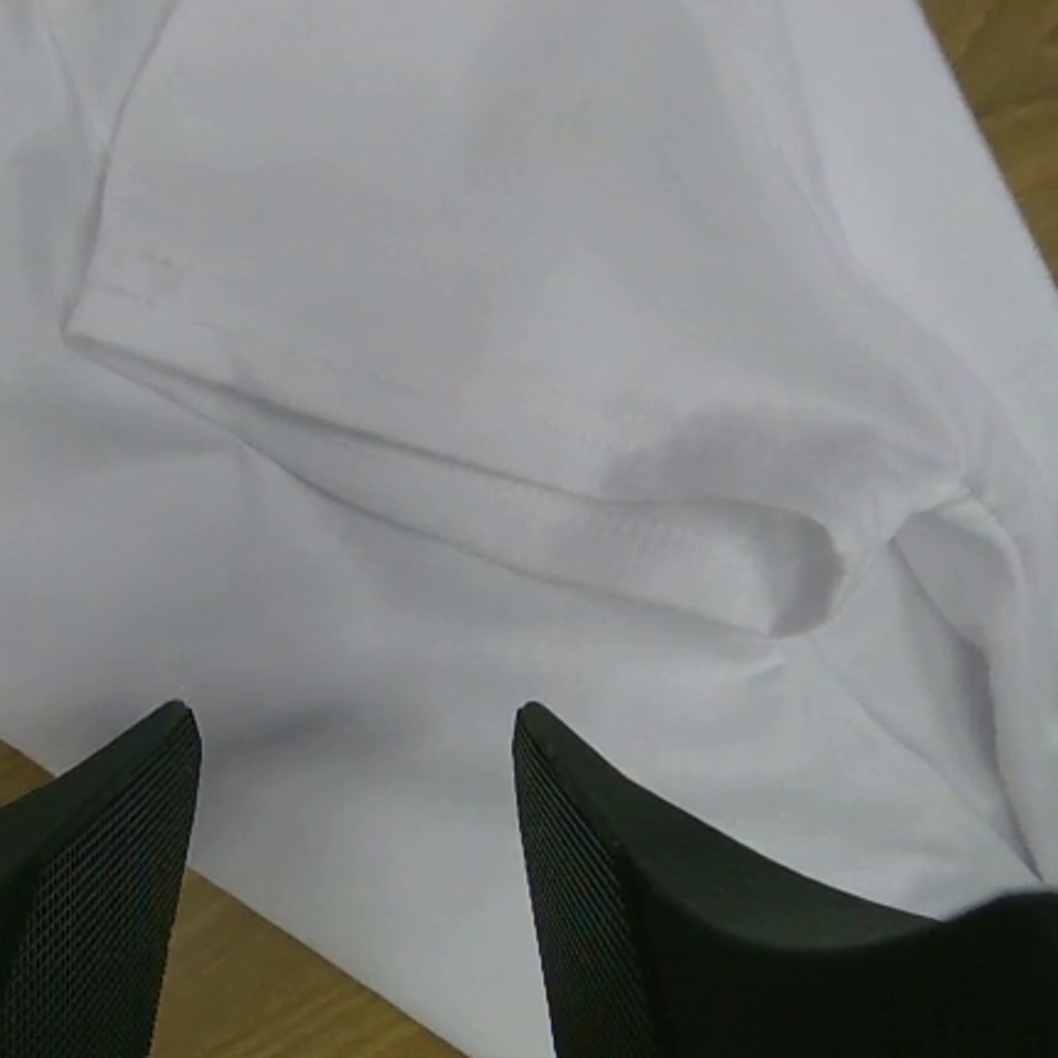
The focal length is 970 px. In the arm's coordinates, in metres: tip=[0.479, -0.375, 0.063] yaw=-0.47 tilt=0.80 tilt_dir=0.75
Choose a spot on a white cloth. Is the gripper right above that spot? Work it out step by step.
White cloth: at (348, 375)
Spot straight below the gripper: (289, 674)
Offset right in the image ≈ 0.012 m
Offset up in the image ≈ 0.056 m
Image right, in the arm's axes = (cos(yaw), sin(yaw)) = (cos(-0.47), sin(-0.47)) = (0.892, -0.453)
Image up, in the arm's axes = (-sin(yaw), cos(yaw)) = (0.453, 0.892)
Move = offset right × image right + offset up × image up = 0.012 × (0.892, -0.453) + 0.056 × (0.453, 0.892) = (0.036, 0.045) m
New position = tip + move = (0.479, -0.375) + (0.036, 0.045) = (0.515, -0.330) m
Distance to move = √(0.036² + 0.045²) = 0.058 m
Lined up (within 0.02 m)? 0.058 ≥ 0.02, so no
